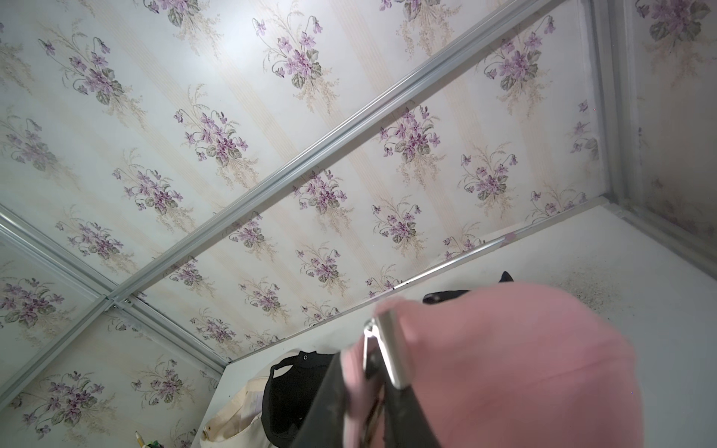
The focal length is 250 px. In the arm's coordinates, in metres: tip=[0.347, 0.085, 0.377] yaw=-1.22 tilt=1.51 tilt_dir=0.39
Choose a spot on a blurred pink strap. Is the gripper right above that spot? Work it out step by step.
Blurred pink strap: at (355, 372)
Going straight down, the gripper lands at: (362, 365)
Gap right in the image ≈ 0.004 m
Gap up in the image ≈ -0.009 m
Image right, in the arm's axes = (cos(yaw), sin(yaw)) = (cos(-1.22), sin(-1.22)) = (0.344, -0.939)
Image up, in the arm's axes = (-sin(yaw), cos(yaw)) = (0.939, 0.344)
Move = gap right × image right + gap up × image up = 0.004 × (0.344, -0.939) + (-0.009) × (0.939, 0.344) = (-0.007, -0.007) m
Goal = tip + move = (0.347, 0.085) + (-0.007, -0.007) = (0.340, 0.078) m
Distance to move = √((-0.007)² + (-0.007)²) = 0.010 m
Lined up (within 0.02 m)? 0.010 < 0.02, so yes
